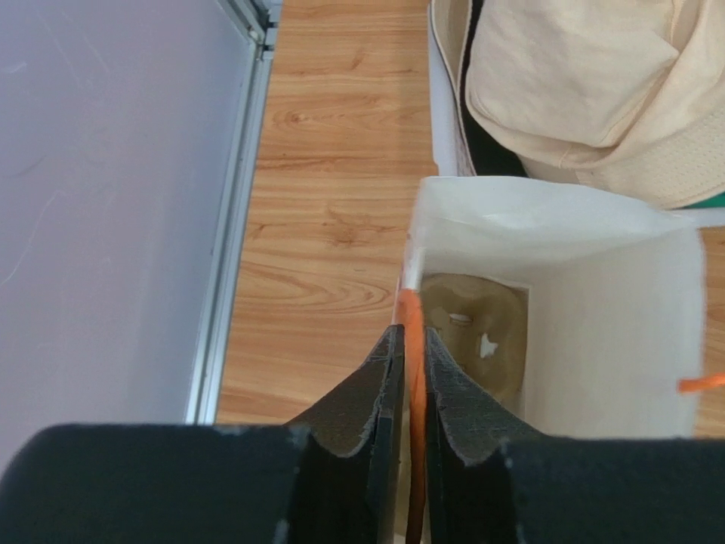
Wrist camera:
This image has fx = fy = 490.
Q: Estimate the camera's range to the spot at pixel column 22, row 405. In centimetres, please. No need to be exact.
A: About 37 cm.
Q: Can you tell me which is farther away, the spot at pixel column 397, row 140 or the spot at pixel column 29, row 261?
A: The spot at pixel column 397, row 140.
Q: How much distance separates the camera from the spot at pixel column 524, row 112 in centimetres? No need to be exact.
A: About 32 cm.
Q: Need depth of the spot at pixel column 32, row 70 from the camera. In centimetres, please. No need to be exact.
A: About 36 cm.
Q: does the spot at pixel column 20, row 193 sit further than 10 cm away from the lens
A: Yep.
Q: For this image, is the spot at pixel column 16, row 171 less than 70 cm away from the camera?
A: Yep.
